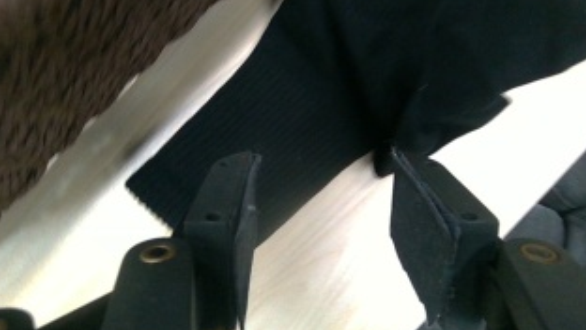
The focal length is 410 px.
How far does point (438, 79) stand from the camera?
0.212m

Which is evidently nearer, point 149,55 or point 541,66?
point 149,55

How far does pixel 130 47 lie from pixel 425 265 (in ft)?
0.424

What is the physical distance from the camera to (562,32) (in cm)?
21.5

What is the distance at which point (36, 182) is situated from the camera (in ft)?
0.625

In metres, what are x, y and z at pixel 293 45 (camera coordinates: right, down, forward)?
(0.000, -0.059, 0.200)

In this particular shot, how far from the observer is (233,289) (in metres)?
0.077

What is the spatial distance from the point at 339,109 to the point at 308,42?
37 mm

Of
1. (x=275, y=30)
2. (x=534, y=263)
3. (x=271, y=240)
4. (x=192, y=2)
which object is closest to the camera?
(x=534, y=263)

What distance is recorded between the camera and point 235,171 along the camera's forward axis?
95 mm

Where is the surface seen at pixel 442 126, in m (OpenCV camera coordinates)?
(0.080, -0.021, 0.219)

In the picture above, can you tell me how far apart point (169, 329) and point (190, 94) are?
0.525 ft

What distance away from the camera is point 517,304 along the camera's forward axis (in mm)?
62

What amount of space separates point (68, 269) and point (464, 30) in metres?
0.237

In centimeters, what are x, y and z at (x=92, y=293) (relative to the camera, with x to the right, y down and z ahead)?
(-10.3, 6.6, 20.8)

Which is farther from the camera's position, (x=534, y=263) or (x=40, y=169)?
(x=40, y=169)

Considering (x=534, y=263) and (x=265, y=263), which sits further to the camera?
(x=265, y=263)

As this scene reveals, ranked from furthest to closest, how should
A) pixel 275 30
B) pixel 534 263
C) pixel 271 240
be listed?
pixel 271 240 → pixel 275 30 → pixel 534 263

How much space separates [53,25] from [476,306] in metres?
0.115

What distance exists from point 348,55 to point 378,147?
52mm

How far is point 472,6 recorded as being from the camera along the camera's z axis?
0.211 meters

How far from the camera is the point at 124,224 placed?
0.205 m

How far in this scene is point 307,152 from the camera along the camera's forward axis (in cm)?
20.9
